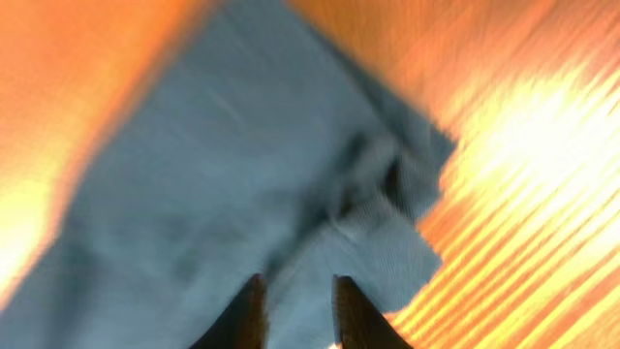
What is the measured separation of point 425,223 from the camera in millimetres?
167

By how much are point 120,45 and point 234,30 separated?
0.057 m

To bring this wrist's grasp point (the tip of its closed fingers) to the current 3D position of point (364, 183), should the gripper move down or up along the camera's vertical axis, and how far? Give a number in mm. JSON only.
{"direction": "up", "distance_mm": 29}

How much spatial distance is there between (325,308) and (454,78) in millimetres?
140

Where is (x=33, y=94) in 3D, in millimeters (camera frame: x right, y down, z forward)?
(-138, -40, 157)

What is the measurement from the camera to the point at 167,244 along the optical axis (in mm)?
173

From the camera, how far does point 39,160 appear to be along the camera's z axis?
6.48 inches

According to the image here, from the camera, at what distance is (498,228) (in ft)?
0.548

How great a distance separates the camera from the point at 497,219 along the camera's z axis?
16.6cm

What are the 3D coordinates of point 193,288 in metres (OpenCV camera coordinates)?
(-0.065, 0.066, 0.179)

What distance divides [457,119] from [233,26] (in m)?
0.118

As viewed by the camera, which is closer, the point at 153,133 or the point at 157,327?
the point at 153,133

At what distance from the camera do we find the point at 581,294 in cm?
17.4

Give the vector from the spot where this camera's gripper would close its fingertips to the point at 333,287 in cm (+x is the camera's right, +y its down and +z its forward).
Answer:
(1.5, 2.9, 8.1)

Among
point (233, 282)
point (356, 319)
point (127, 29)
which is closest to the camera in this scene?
point (356, 319)

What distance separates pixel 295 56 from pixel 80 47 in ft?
0.345

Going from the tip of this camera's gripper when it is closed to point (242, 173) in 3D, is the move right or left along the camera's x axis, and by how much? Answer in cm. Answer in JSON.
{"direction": "left", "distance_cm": 3.3}

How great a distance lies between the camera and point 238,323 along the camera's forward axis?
0.069 m

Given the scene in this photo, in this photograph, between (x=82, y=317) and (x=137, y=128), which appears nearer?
(x=137, y=128)

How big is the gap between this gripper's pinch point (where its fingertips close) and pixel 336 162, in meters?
0.079

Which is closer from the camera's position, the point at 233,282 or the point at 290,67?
the point at 290,67

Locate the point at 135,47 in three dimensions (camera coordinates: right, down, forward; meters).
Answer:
(-0.084, -0.061, 0.151)

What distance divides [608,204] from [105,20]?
0.886ft

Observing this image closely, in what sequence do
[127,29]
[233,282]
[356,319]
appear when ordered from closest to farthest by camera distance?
[356,319] → [127,29] → [233,282]

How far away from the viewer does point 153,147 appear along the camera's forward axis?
0.531ft

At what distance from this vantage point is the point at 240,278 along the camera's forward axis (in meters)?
0.177

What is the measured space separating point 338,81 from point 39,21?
0.147 metres
